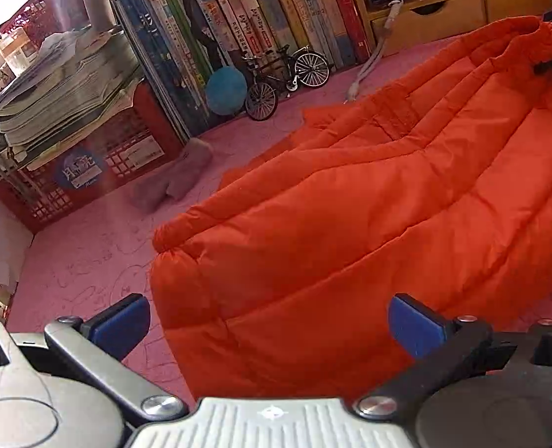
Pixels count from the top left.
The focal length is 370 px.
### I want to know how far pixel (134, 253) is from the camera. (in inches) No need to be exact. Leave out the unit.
18

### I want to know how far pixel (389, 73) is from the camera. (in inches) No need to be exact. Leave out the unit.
21

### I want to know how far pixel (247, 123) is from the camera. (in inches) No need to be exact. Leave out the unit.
23

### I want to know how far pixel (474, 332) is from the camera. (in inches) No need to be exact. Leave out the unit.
3

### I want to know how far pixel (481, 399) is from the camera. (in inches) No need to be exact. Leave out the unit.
2

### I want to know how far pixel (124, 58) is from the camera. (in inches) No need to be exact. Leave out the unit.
21

